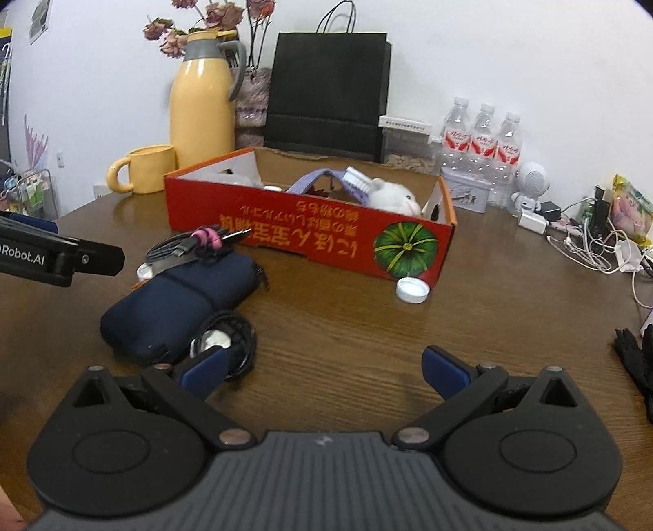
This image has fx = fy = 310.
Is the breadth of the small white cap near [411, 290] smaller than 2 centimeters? no
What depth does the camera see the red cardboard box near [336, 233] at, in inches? It's about 11.2 inches away.
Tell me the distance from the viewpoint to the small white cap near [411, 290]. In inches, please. It's roughly 10.6 inches from the lens.
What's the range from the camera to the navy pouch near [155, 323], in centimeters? The camera is 17.8 centimeters from the navy pouch near [155, 323].
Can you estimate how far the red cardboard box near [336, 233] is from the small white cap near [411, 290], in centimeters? 8.7 centimeters
